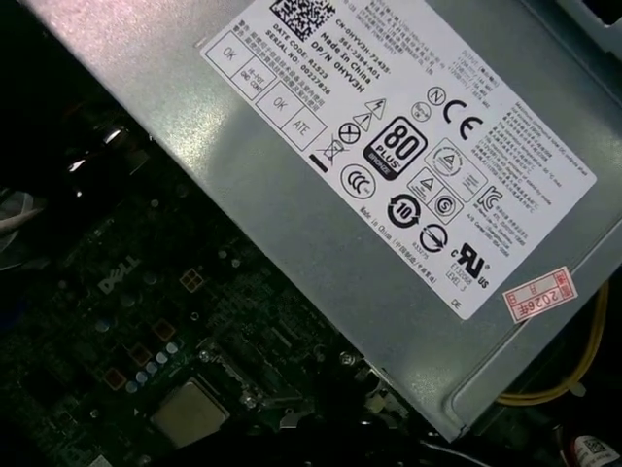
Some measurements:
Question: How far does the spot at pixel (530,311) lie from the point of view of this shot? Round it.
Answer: 8 cm

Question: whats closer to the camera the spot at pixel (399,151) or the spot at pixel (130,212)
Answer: the spot at pixel (399,151)

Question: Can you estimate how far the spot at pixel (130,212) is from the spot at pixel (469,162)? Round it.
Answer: 19 cm

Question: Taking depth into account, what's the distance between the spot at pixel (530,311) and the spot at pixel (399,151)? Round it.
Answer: 4 cm

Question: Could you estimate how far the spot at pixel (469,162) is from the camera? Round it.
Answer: 8 cm

